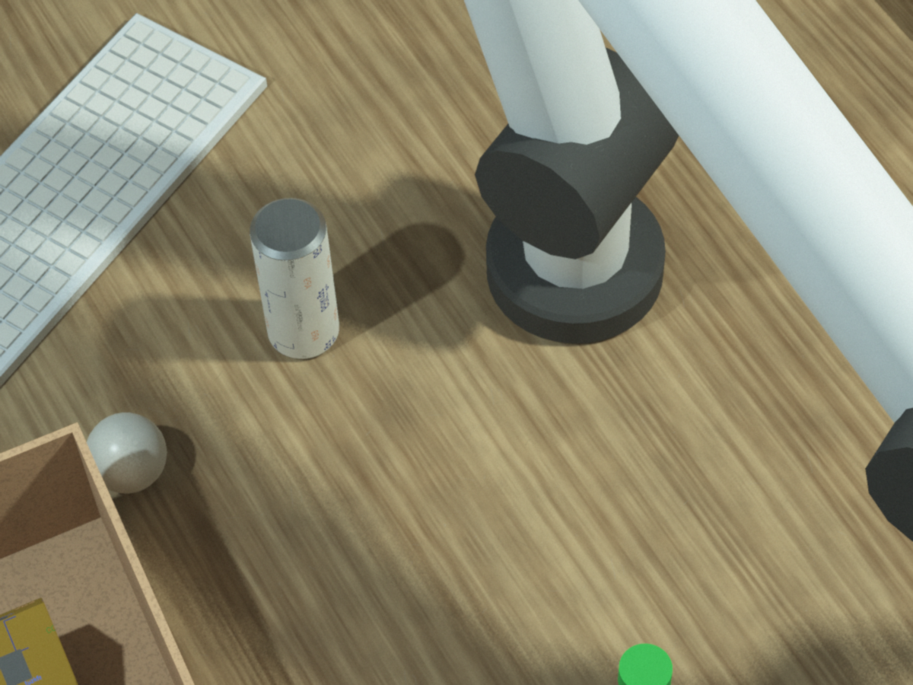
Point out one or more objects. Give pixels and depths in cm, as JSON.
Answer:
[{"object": "keyboard", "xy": [104, 169], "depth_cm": 171.2}, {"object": "can", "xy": [295, 277], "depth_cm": 154.1}]

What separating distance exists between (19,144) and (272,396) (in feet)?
1.004

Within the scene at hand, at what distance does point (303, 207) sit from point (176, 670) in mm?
345

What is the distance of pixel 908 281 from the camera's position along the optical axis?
3.858 ft

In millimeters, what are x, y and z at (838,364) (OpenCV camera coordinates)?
(278, 16, 1618)

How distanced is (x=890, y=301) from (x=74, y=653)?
633 mm

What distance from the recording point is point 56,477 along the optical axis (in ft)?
4.910

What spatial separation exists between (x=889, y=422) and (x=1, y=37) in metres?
0.778

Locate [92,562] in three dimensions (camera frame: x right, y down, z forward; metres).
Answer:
(-0.253, 0.153, 1.541)

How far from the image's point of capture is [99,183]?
170.9cm

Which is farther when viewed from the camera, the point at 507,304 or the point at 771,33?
the point at 507,304

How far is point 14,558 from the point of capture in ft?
5.069

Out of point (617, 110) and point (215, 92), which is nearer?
point (617, 110)

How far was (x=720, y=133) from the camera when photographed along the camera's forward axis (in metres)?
1.202

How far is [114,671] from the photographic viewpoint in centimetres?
149.6

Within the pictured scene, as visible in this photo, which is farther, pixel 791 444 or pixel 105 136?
pixel 105 136

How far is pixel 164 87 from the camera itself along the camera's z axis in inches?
69.10

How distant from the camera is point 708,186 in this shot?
5.607ft
